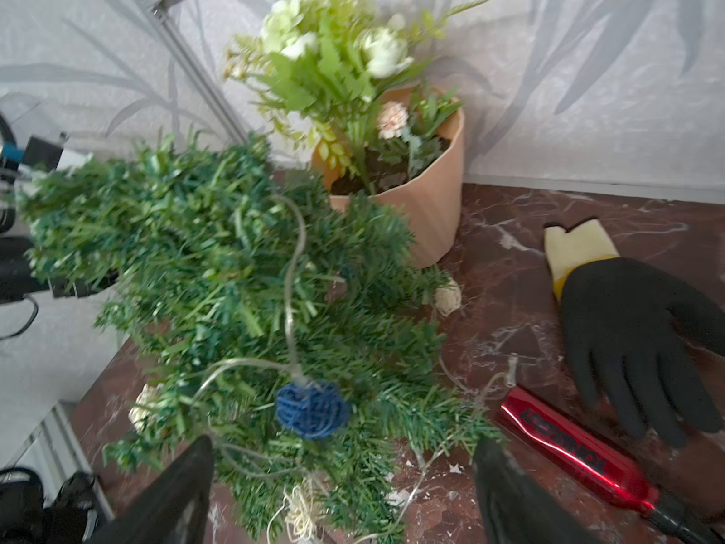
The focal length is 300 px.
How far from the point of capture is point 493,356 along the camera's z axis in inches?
15.32

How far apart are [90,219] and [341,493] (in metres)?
0.221

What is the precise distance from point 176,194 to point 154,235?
0.030 meters

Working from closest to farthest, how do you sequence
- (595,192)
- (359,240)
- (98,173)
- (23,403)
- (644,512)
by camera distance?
(98,173) < (359,240) < (644,512) < (595,192) < (23,403)

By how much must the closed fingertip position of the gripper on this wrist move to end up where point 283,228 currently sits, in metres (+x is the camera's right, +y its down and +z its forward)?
(-0.030, -0.070, 0.042)

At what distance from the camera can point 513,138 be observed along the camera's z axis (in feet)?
1.634

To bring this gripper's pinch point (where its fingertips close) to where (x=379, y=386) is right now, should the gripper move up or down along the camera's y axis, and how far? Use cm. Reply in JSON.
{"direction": "down", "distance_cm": 3.3}

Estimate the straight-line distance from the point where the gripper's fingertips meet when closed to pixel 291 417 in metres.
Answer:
0.037

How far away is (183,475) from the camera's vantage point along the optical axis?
0.073m

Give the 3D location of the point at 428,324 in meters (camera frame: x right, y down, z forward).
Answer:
(0.046, 0.035, 0.220)

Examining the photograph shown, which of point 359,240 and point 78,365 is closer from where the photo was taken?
point 359,240

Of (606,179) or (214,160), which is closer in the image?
(214,160)

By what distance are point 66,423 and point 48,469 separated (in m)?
0.078

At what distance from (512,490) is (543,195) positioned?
0.498m

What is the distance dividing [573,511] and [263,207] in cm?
37.3

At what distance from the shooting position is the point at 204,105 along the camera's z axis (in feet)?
2.439

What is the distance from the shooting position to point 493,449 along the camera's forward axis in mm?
87

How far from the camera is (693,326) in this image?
0.319m

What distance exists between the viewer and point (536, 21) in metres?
0.377

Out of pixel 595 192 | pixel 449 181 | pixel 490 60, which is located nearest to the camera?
pixel 449 181

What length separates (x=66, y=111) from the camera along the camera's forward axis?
0.545 meters

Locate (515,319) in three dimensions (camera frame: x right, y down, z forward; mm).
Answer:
(193, 56, 404)

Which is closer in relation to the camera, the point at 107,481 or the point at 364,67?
the point at 364,67

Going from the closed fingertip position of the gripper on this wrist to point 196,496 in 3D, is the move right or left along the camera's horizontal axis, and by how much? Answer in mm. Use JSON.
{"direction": "left", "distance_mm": 38}

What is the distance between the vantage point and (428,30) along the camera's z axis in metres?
0.330

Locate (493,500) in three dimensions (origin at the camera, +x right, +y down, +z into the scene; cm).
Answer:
(3.5, 5.7, 8.5)

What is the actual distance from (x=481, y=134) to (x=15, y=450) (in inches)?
42.94
